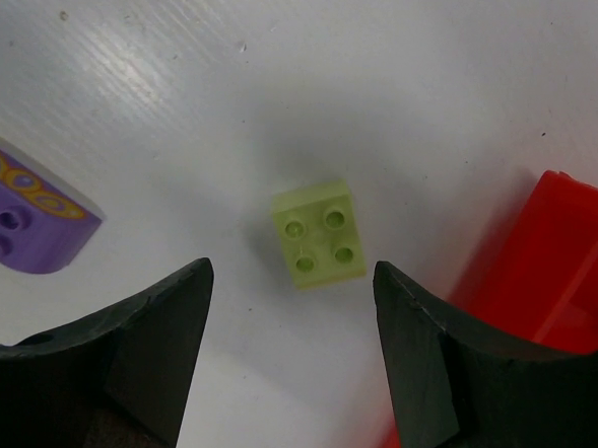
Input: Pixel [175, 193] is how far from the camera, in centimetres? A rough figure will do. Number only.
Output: 16
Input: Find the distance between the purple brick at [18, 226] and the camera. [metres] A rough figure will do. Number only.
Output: 0.15
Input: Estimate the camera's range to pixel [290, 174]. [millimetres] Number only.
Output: 161
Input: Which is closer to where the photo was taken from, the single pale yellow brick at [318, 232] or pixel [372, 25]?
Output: pixel [372, 25]
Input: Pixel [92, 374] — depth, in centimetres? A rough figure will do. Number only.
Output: 7
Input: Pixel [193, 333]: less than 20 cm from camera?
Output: Yes.
